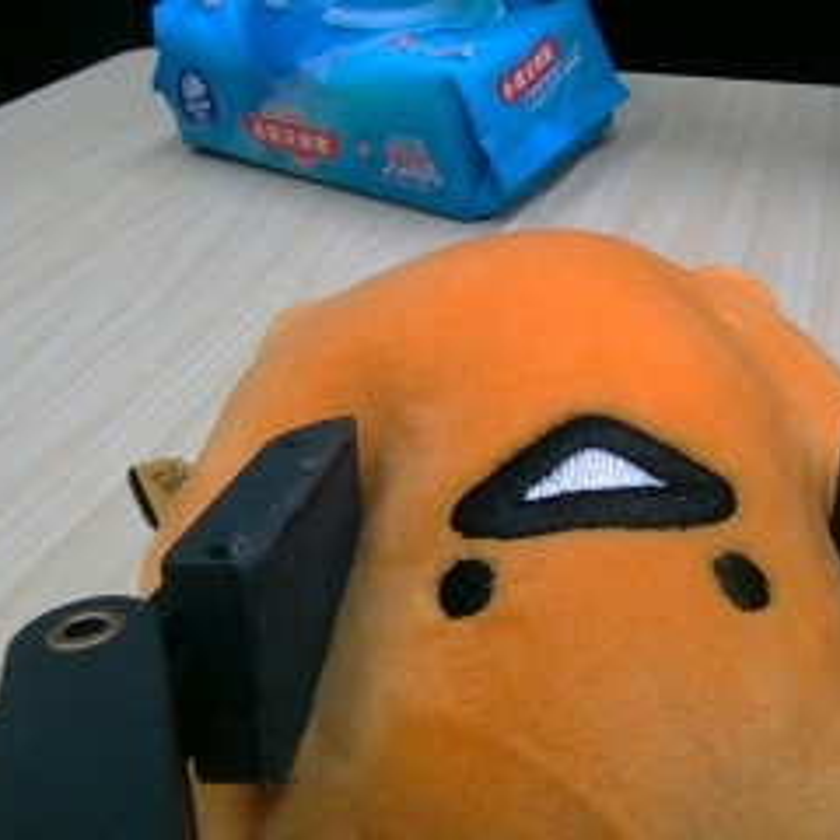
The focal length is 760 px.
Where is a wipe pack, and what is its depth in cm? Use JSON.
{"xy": [386, 89], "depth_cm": 30.3}
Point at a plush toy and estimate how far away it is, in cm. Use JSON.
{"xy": [596, 351], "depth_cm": 9.3}
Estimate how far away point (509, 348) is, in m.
0.095
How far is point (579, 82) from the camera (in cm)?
34.5
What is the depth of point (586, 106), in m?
0.350
